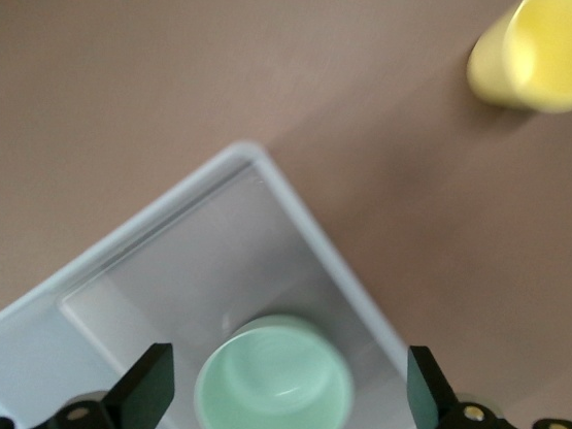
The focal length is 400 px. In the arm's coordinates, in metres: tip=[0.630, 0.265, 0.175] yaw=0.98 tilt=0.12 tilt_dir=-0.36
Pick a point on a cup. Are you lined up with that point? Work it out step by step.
Cup: pixel (558, 46)
Going straight down, the gripper lands at: (299, 232)
Error right in the image ~ 0.196 m
Error up in the image ~ 0.144 m
Image right, in the arm's axes = (cos(yaw), sin(yaw)) = (cos(0.98), sin(0.98)) = (0.557, 0.830)
Image up, in the arm's axes = (-sin(yaw), cos(yaw)) = (-0.830, 0.557)
Move = error right * image right + error up * image up = 0.196 * (0.557, 0.830) + 0.144 * (-0.830, 0.557) = (-0.010, 0.243) m
Target = tip + move = (0.630, 0.265) + (-0.010, 0.243) = (0.620, 0.508) m
Length of the move = sqrt((-0.010)**2 + 0.243**2) = 0.243 m
Lined up (within 0.02 m)? 0.243 >= 0.02, so no
